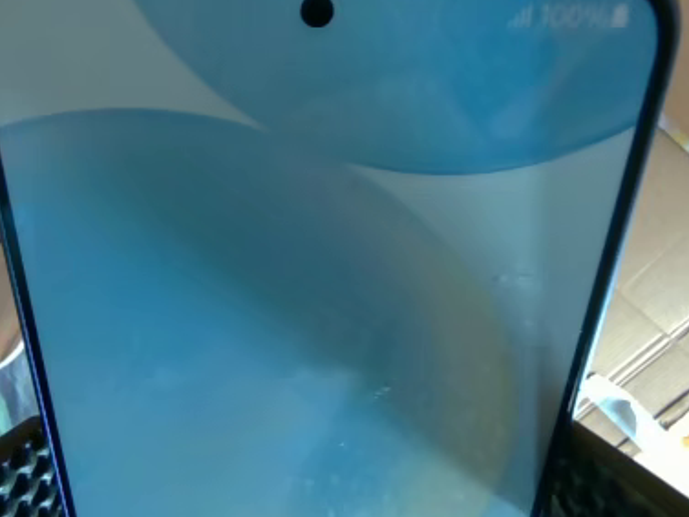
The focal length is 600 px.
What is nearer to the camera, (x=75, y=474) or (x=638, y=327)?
(x=75, y=474)

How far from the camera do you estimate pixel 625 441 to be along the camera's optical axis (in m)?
1.10

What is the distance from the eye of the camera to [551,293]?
0.254 ft

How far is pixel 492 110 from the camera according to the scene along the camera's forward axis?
0.219 feet

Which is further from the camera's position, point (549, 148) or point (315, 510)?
point (315, 510)

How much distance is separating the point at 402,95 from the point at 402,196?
0.46 inches

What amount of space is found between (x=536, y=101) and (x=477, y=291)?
0.02 m

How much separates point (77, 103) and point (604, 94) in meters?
0.06

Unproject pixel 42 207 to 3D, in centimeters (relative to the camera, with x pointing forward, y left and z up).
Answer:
(6.7, 3.6, 0.6)

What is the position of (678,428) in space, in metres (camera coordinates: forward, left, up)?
(1.090, -0.574, -0.293)

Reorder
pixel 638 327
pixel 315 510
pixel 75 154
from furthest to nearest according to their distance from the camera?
pixel 638 327, pixel 315 510, pixel 75 154

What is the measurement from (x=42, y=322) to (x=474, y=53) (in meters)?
0.06

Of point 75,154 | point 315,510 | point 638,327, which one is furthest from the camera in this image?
point 638,327

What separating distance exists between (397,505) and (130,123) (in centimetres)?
6.8

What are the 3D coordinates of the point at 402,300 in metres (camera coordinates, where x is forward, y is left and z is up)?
(0.077, -0.007, -0.005)

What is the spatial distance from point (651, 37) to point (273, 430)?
6.7 centimetres

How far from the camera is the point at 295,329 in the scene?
0.08m

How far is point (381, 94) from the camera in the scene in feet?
0.21

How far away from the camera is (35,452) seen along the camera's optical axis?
0.08 metres

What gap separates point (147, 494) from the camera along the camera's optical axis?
0.09 metres

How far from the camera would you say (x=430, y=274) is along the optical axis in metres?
0.07

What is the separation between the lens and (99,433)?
0.08 metres

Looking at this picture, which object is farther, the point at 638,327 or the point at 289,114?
the point at 638,327
